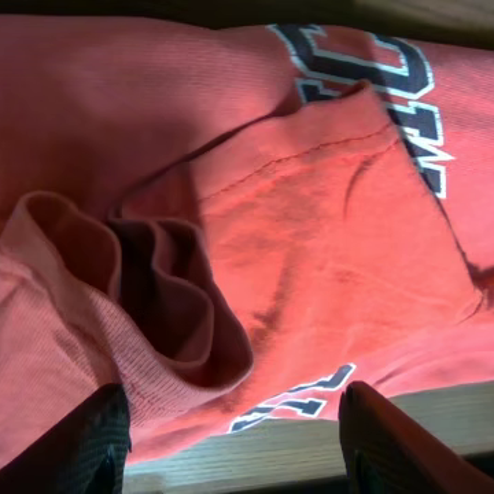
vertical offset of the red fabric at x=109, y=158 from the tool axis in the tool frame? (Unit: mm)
39 mm up.

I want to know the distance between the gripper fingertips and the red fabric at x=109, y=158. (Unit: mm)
77 mm.

